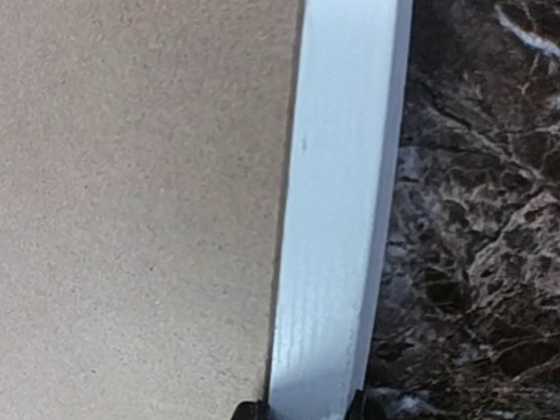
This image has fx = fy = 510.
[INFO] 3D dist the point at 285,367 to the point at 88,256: 6 centimetres
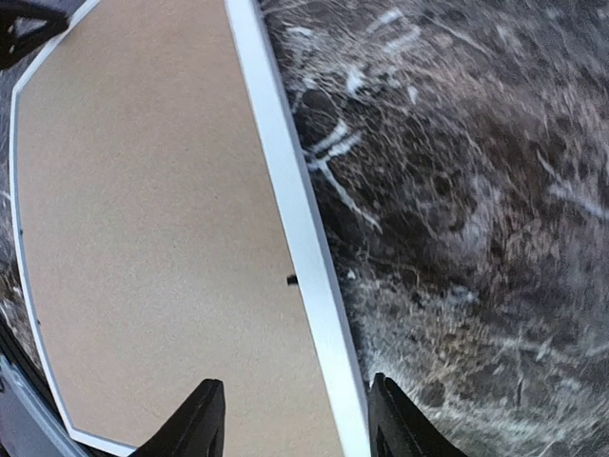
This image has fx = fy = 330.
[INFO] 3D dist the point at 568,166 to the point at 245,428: 24 centimetres
